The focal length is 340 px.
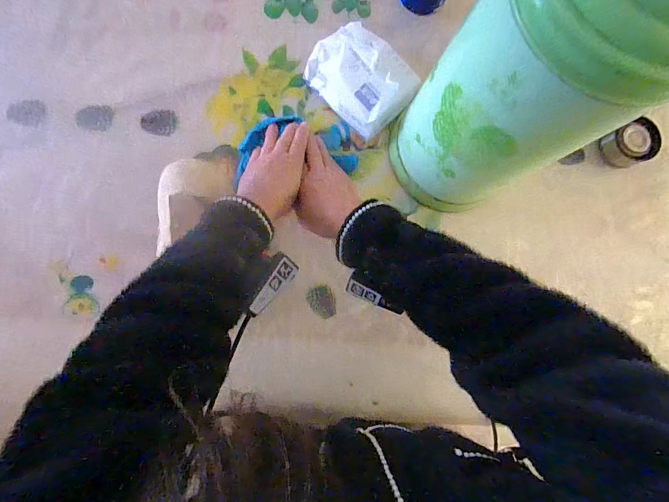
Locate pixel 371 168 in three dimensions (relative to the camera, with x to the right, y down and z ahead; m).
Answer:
(0.053, -0.118, 0.482)

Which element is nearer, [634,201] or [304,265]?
[304,265]

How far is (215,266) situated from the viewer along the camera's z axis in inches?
11.90

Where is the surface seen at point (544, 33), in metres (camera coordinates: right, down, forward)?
(0.128, -0.132, 0.205)

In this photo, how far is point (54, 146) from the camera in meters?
0.441

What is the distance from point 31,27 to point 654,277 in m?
0.953

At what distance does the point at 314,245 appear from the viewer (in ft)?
1.476

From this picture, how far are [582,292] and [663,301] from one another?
0.127m

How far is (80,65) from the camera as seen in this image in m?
0.452

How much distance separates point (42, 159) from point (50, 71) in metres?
0.120

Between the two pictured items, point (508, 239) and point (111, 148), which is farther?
point (508, 239)

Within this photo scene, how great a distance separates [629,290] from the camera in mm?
513

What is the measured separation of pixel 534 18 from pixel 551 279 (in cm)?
39.9

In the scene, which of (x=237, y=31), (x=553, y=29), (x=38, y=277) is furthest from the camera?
(x=237, y=31)

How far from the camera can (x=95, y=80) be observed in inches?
17.80

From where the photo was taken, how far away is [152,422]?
0.223m

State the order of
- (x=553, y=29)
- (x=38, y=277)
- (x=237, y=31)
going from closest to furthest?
(x=553, y=29)
(x=38, y=277)
(x=237, y=31)

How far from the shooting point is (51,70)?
1.471 feet

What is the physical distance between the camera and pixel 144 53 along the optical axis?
46.4 centimetres

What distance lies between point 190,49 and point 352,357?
48.0 cm

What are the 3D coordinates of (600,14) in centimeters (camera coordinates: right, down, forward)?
(14.3, -12.7, 18.2)

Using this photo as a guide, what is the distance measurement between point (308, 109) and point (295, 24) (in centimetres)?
13.2
